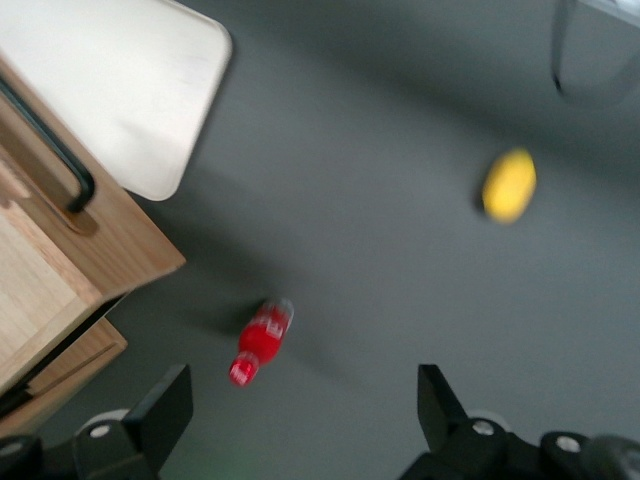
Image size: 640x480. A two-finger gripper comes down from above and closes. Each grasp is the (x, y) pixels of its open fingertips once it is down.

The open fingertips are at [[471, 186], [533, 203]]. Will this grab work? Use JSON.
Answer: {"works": true}

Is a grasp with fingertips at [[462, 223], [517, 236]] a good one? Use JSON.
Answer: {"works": false, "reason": "misses"}

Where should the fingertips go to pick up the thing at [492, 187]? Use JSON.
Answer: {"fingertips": [[478, 178], [533, 194]]}

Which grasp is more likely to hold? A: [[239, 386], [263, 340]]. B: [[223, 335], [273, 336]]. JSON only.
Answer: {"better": "A", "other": "misses"}

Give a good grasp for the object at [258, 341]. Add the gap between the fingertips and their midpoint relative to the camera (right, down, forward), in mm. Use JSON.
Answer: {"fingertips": [[226, 346], [273, 370]], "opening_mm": 61, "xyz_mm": [-87, 137, 447]}

